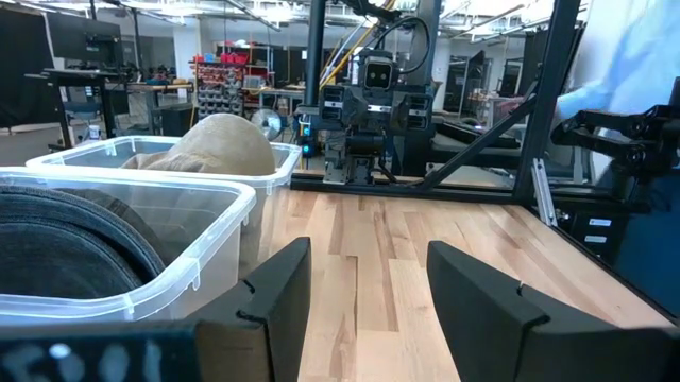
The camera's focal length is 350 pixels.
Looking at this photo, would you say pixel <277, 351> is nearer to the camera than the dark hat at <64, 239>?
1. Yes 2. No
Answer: 1
